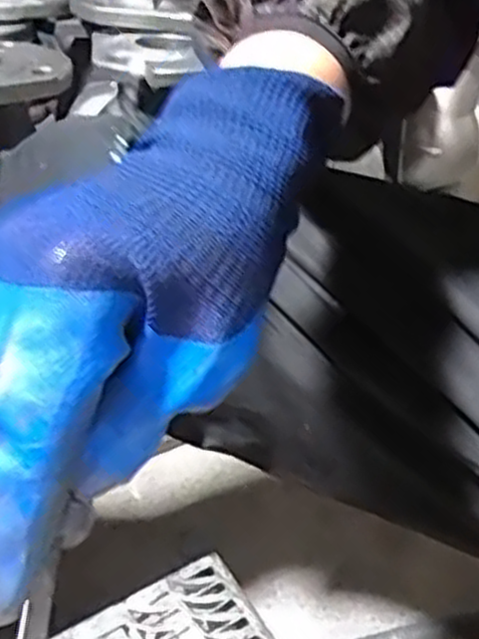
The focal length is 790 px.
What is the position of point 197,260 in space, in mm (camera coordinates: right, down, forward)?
(-12, -17, 219)

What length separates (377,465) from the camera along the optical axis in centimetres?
42.6

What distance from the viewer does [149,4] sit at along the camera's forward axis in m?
0.73

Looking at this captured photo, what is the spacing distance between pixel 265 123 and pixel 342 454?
0.23m

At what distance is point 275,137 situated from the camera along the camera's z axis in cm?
24.8

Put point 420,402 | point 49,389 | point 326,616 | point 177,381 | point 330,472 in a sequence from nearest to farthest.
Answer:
point 49,389 < point 177,381 < point 420,402 < point 330,472 < point 326,616

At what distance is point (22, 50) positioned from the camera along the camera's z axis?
0.67m

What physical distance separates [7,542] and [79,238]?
8.2 cm

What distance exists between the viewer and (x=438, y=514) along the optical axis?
1.395ft

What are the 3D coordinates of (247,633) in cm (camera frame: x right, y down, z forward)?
(0.5, 16.5, 42.8)

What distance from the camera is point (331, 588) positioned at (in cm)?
70.5

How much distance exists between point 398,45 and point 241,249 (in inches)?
4.49

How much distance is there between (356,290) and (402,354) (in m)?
0.04

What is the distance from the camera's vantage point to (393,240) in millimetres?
387

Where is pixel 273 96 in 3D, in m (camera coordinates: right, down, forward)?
(0.011, -0.073, 0.252)

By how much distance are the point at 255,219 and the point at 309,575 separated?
1.808 ft

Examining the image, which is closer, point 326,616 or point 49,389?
point 49,389

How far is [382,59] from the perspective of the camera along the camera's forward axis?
284 millimetres

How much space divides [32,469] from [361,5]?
192mm

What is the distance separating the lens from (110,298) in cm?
20.6

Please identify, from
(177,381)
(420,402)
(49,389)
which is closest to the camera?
(49,389)
